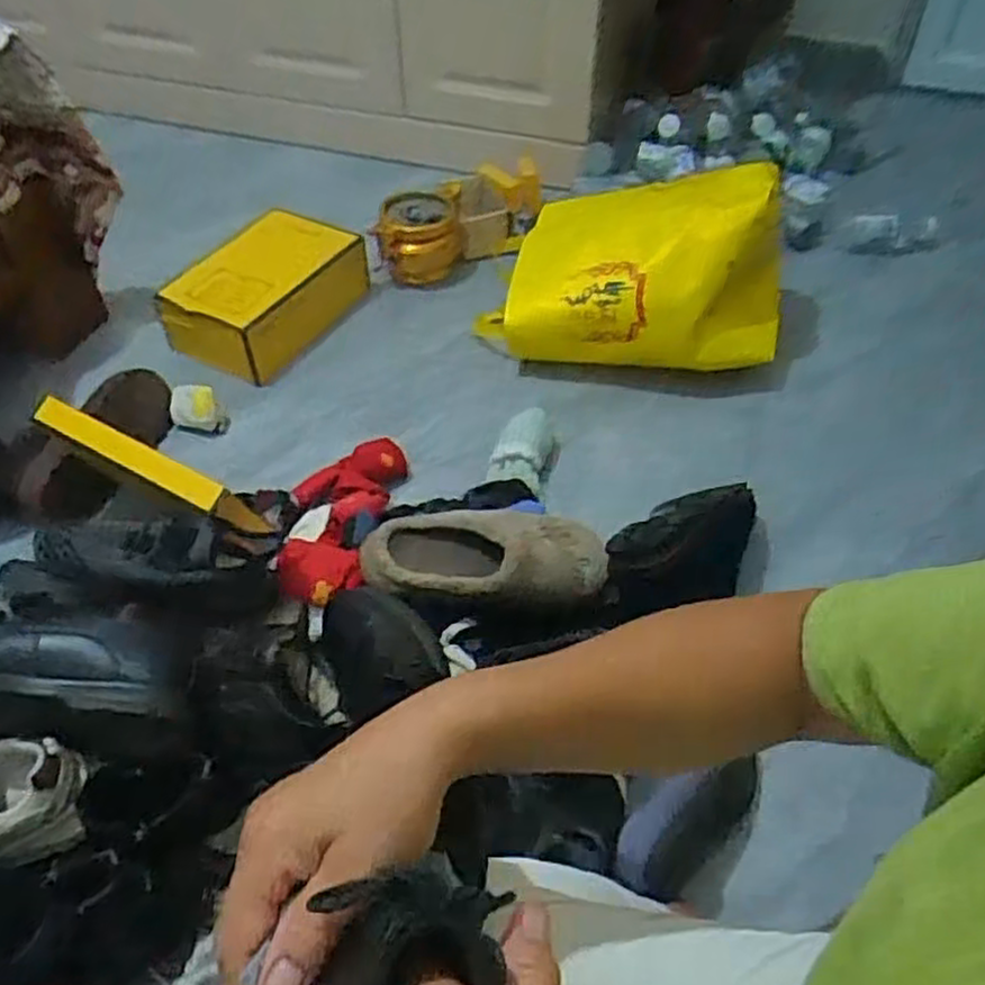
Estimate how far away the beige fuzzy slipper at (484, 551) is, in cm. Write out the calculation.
Edge pixels: (364, 541), (608, 566)
Real span parallel to the image plane ≈ 26.1 cm
Span in pixels = √((608 − 364)² + (566 − 541)²) = 245 px
Focal length ≈ 850 px
Depth = focal length × real span / span in pixels = 850 × 26.1 / 245 = 90.6 cm
